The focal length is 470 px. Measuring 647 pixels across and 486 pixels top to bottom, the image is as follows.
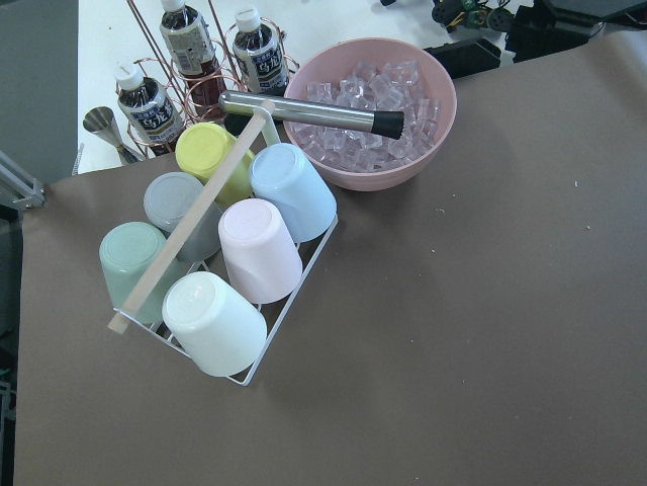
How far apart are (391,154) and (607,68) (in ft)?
1.113

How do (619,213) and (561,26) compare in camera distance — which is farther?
(561,26)

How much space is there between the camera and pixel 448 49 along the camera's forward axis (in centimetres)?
63.9

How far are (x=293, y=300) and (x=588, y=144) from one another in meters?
0.419

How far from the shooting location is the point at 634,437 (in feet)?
1.486

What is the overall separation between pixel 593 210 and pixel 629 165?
0.081 m

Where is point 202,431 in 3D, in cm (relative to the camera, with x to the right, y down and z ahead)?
(-12.9, 19.7, 50.0)

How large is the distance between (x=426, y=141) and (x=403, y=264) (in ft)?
0.478

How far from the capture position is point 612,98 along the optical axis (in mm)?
617

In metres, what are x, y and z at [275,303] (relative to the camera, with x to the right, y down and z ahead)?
(-0.057, 0.067, 0.549)

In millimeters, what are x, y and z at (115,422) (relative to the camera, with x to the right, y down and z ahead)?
(-228, 193, 514)

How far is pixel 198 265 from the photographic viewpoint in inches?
22.63

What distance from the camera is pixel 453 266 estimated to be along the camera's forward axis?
1.789 feet

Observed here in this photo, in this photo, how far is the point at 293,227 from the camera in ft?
1.530

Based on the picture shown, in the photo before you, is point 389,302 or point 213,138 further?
point 389,302

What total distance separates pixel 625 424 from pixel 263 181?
1.387ft

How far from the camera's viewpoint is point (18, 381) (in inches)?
21.49

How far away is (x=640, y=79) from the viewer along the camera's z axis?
625mm

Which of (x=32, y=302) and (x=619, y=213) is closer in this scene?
(x=619, y=213)

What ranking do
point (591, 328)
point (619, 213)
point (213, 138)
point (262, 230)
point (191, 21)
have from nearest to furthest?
point (262, 230), point (213, 138), point (591, 328), point (619, 213), point (191, 21)

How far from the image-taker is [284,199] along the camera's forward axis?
0.438 meters

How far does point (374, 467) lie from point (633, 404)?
0.265 m

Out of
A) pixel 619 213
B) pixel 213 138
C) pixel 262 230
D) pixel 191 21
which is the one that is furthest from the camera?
pixel 191 21
